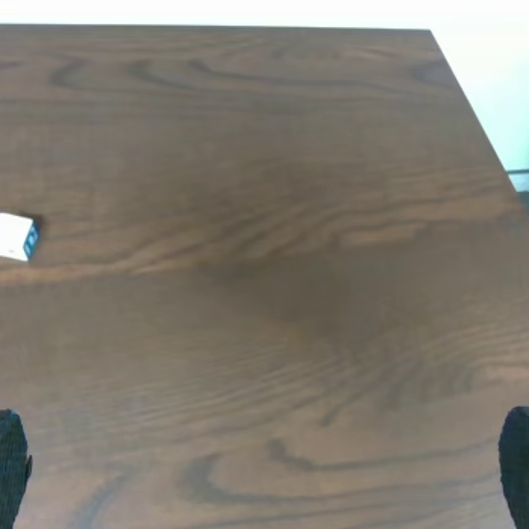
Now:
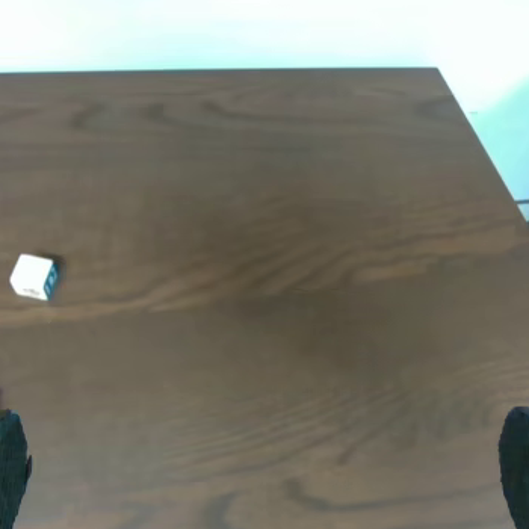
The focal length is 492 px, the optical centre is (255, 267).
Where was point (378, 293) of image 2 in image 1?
[365, 258]
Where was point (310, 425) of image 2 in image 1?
[295, 387]
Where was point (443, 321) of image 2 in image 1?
[429, 286]
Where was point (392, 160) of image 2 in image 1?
[382, 124]
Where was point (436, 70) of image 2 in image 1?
[429, 32]
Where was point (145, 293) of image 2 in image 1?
[129, 255]
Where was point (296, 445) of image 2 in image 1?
[281, 406]
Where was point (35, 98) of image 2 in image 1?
[12, 51]
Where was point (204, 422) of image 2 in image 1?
[189, 384]
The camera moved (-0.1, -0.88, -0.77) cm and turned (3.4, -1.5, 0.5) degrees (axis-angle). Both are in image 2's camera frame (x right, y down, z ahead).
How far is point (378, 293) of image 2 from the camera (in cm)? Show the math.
In image 1: (365, 258)
Lens distortion: small
With the camera's turn undone = (365, 258) rotated by (-3.4, 1.5, -0.5) degrees = (379, 286)
Disparity in y = 286 - 293 = -7 px, too small to triangulate
Estimated depth ≈ 54.7 cm
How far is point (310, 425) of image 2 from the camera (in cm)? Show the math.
In image 1: (295, 387)
Lens distortion: small
With the camera's turn undone = (295, 387) rotated by (-3.4, 1.5, -0.5) degrees = (310, 418)
Disparity in y = 418 - 425 = -7 px, too small to triangulate
Estimated depth ≈ 46.3 cm
